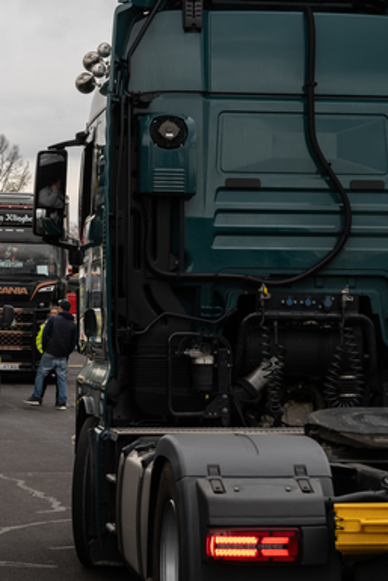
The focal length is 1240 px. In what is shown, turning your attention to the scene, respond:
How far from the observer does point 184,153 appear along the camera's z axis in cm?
691

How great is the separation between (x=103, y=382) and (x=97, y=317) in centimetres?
70

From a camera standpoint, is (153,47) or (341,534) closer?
(341,534)

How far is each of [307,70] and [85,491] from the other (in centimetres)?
286

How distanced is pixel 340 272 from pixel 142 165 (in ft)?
4.21

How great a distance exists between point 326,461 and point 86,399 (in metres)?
3.08

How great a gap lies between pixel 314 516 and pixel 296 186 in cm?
275

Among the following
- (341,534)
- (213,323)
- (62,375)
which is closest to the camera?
(341,534)

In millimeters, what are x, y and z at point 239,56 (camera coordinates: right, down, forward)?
(261, -1355, 7230)

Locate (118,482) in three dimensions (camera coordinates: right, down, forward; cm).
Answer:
(-41, 104, 665)

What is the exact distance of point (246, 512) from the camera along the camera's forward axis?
189 inches

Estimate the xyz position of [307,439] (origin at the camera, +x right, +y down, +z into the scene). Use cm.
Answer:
(48, 63, 526)

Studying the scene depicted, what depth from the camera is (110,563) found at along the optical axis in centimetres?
756

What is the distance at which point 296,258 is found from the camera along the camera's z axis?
7.06 meters

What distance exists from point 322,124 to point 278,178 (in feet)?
1.36

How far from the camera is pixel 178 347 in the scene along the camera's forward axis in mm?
6964

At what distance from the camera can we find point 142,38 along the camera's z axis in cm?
718

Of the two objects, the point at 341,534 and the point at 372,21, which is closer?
the point at 341,534

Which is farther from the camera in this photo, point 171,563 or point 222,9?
point 222,9

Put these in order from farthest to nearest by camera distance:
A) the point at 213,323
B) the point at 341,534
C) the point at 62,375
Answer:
the point at 62,375 → the point at 213,323 → the point at 341,534

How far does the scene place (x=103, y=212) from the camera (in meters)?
7.26

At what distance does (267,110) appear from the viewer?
7.18m

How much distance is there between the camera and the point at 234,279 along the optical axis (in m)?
7.07
